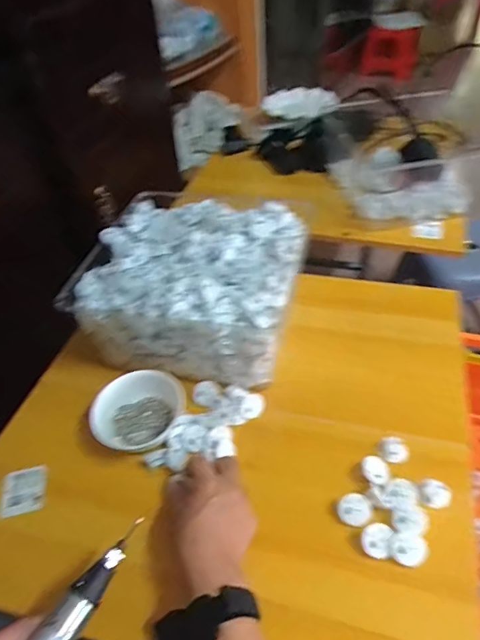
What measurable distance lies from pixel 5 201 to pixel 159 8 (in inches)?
26.90

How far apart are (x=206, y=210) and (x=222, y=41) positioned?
1.091 meters

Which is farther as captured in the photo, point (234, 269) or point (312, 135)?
point (312, 135)

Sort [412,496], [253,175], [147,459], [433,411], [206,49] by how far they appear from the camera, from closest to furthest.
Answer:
[412,496] → [147,459] → [433,411] → [253,175] → [206,49]

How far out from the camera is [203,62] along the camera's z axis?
1503 millimetres

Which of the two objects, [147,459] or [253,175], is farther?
[253,175]

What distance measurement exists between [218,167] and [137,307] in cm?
55.8

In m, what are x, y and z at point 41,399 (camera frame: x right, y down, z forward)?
(-0.280, 0.112, 0.656)

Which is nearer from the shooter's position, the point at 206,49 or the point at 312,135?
the point at 312,135

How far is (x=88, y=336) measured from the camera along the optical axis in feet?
2.127

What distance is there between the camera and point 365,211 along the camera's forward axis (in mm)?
906

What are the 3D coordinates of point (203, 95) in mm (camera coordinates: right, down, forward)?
(-129, -791, 1644)

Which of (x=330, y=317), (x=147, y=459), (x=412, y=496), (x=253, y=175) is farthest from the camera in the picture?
(x=253, y=175)

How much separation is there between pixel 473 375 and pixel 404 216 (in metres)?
0.392

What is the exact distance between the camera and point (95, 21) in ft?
1.995

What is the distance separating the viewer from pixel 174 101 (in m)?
1.555

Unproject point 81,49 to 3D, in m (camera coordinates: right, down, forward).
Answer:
(-0.204, -0.349, 0.601)

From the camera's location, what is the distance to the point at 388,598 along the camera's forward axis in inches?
18.63

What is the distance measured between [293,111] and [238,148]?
0.173m

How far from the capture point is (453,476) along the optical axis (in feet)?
1.780

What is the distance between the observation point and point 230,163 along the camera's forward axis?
1.035 metres

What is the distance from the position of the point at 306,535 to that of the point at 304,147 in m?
0.844

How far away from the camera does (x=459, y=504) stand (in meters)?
0.517
